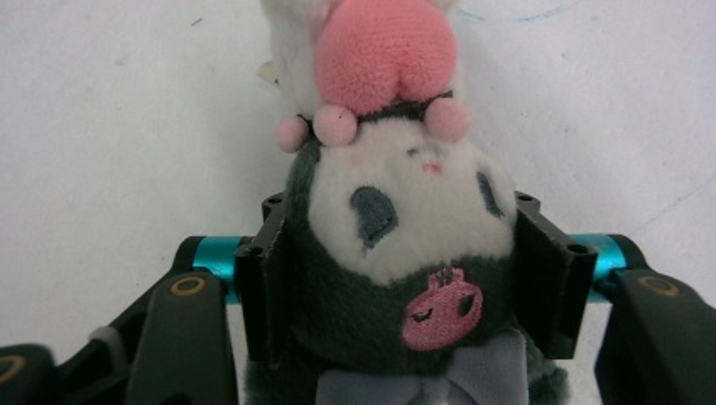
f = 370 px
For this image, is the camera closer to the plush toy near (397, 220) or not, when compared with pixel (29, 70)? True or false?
True

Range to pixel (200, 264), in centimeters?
7

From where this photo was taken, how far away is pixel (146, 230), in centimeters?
13

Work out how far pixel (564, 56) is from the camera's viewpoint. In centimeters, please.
12

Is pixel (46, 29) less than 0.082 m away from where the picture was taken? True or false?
False

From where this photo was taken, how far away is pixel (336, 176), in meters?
0.06

